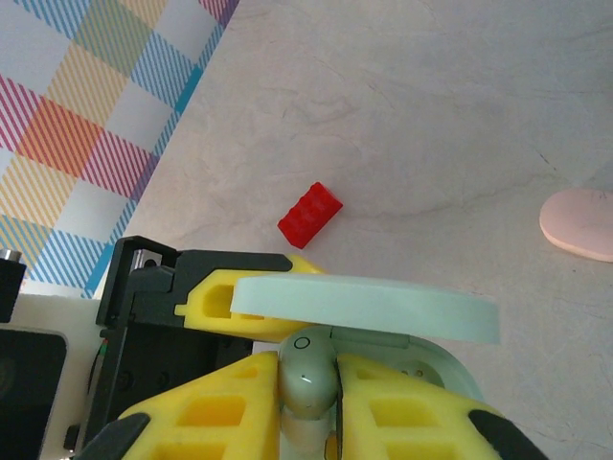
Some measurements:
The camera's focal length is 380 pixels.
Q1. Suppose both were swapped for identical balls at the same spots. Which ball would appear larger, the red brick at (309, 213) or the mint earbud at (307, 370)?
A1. The mint earbud.

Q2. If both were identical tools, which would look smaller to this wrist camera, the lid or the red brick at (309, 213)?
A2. The red brick.

